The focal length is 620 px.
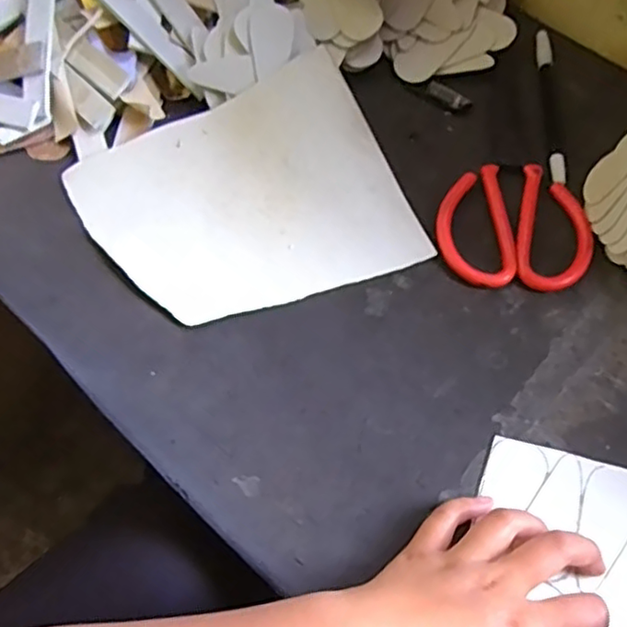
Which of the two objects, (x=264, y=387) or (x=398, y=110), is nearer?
(x=264, y=387)

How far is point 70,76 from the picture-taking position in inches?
17.86

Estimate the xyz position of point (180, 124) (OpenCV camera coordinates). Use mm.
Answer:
(-93, -132, 450)

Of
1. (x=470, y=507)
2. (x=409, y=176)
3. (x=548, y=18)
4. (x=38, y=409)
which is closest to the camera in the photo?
(x=470, y=507)

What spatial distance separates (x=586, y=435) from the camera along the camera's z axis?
13.87 inches

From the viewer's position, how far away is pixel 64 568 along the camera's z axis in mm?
359

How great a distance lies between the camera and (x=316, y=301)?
388 millimetres

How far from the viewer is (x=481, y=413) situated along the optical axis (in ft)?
1.181

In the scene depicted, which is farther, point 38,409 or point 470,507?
point 38,409

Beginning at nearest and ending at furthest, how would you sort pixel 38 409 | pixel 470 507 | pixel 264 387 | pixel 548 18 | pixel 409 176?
pixel 470 507 → pixel 264 387 → pixel 409 176 → pixel 548 18 → pixel 38 409

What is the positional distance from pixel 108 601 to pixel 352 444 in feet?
0.529

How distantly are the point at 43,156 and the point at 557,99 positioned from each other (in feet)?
1.225

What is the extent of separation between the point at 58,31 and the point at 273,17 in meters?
0.152

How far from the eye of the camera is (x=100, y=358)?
1.163 ft

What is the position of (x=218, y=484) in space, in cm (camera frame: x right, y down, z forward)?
(-5.1, 9.3, 33.2)

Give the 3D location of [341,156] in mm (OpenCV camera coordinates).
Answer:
(19, -106, 428)

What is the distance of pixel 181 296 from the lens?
0.377m

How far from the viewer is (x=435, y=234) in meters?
0.413

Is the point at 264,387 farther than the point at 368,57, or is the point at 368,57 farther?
the point at 368,57

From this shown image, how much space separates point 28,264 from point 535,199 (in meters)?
0.330

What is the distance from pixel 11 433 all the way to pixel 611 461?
0.737 m

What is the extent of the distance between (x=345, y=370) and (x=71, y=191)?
0.727 feet

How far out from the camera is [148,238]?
402mm
